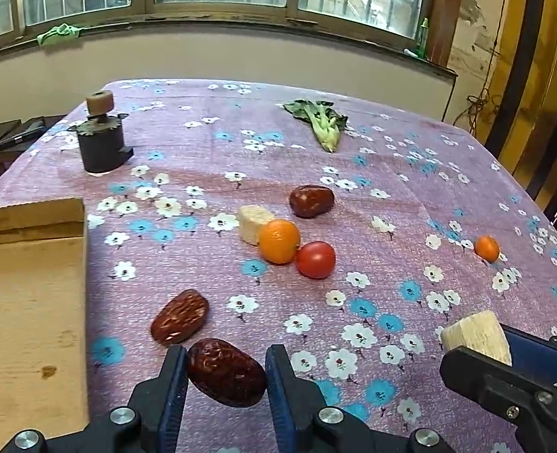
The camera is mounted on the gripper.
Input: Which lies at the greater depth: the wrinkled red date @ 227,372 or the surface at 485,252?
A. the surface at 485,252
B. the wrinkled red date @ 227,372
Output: A
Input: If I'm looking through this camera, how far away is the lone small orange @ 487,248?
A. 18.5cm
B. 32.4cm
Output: B
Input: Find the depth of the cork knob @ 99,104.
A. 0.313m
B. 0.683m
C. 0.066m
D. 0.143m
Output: A
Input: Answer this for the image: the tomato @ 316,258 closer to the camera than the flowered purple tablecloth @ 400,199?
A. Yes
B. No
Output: A
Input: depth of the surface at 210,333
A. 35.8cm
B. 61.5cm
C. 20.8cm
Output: C
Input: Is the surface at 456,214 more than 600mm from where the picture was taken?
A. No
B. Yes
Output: A
